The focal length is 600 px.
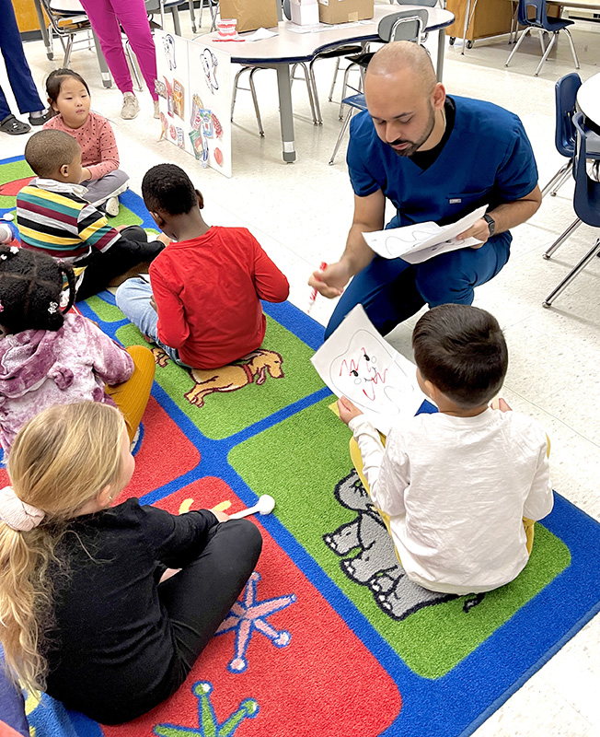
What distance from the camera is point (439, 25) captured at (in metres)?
4.05

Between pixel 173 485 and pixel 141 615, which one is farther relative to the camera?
pixel 173 485

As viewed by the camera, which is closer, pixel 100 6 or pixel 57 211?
pixel 57 211

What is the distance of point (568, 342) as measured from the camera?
2367 millimetres

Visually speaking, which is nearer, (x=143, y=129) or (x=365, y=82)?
(x=365, y=82)

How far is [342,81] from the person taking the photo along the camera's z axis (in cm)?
532

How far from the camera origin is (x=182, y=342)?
212 centimetres

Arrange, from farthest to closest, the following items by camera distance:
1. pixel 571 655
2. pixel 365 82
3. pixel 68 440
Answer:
pixel 365 82 → pixel 571 655 → pixel 68 440

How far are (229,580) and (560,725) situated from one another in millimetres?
797

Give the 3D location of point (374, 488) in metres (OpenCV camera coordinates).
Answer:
(0.18, 0.30, 1.49)

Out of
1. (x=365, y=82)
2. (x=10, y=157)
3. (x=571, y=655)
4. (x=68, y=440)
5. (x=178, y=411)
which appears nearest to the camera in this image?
(x=68, y=440)

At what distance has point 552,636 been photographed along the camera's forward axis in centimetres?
144

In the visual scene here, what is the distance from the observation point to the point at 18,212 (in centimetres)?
253

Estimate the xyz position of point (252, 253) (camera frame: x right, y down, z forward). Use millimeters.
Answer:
(-164, -397, 2084)

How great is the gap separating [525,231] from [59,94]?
2.50 metres

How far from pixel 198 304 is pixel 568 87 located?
1925 mm

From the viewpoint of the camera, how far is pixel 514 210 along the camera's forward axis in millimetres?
1974

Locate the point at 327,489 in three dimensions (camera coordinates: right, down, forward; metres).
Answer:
(0.08, 0.37, 1.83)

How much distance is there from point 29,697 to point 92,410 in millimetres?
751

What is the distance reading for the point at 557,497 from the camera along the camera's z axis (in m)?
1.76

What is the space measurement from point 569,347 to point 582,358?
3.0 inches

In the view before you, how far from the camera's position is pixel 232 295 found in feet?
6.86

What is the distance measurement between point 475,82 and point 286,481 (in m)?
4.57
